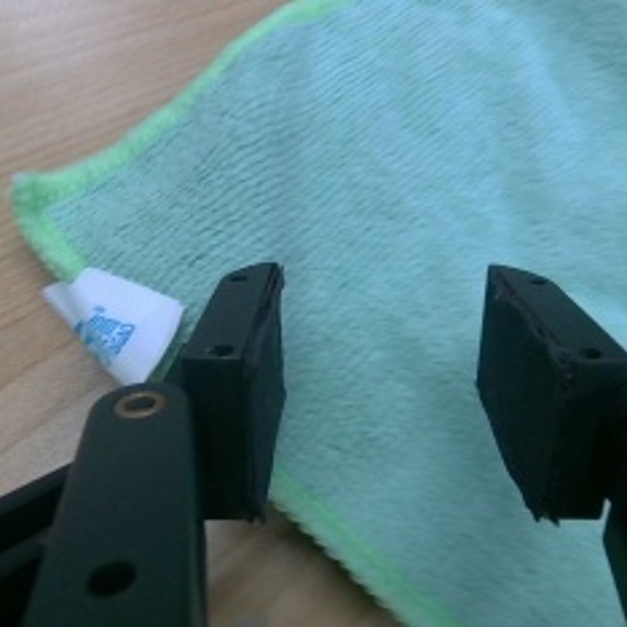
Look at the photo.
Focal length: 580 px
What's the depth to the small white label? roughly 10.0cm
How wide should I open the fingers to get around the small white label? roughly 1.4cm
